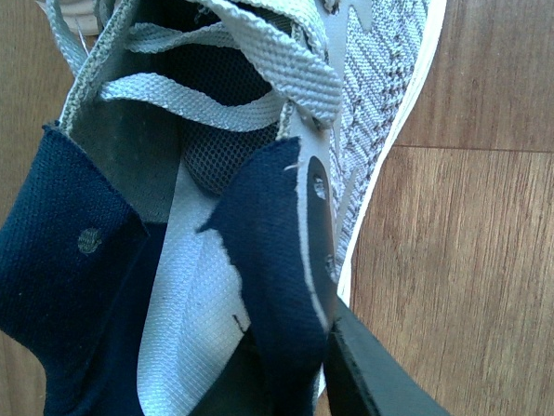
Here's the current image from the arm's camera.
foreground pick, the collar wall at (284, 221) vs the spot at pixel (534, 133): the collar wall at (284, 221)
depth reading for the spot at pixel (121, 142): 96 mm
the spot at pixel (534, 161)-the spot at pixel (356, 298) closer to camera: the spot at pixel (534, 161)
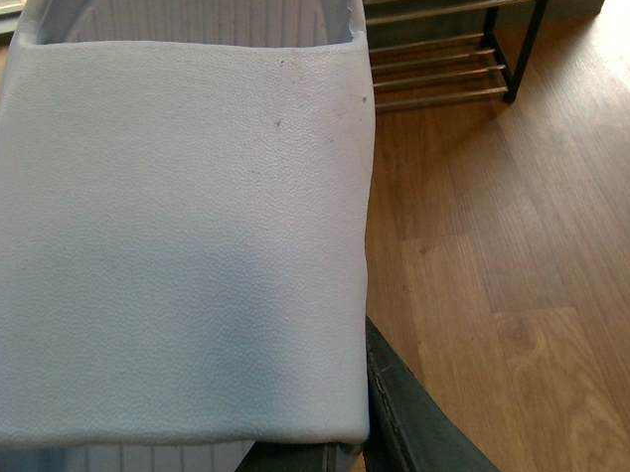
foreground pick, the spot at pixel (602, 209) vs the spot at pixel (304, 173): the spot at pixel (304, 173)
depth reading for the spot at pixel (35, 322): 61 mm
the spot at pixel (14, 220)-the spot at pixel (483, 349) closer to camera: the spot at pixel (14, 220)
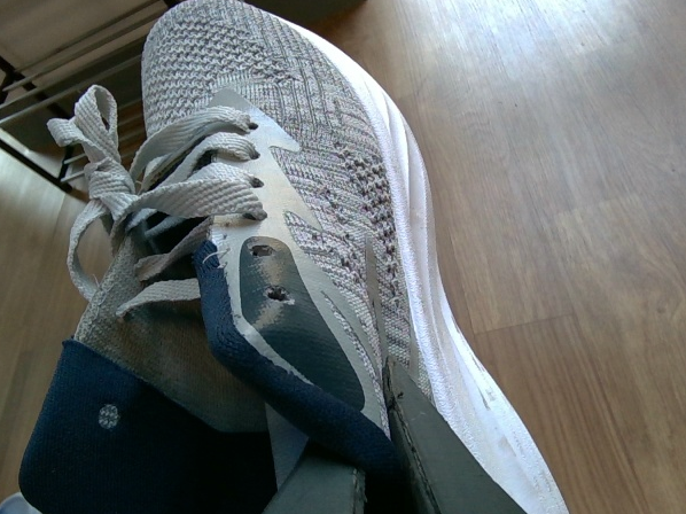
foreground pick, the spot at pixel (612, 192) vs the grey knit sneaker at (289, 138): the grey knit sneaker at (289, 138)
depth reading for the spot at pixel (381, 211): 134 mm
the spot at pixel (92, 359)-the spot at pixel (622, 261) closer to camera: the spot at pixel (92, 359)
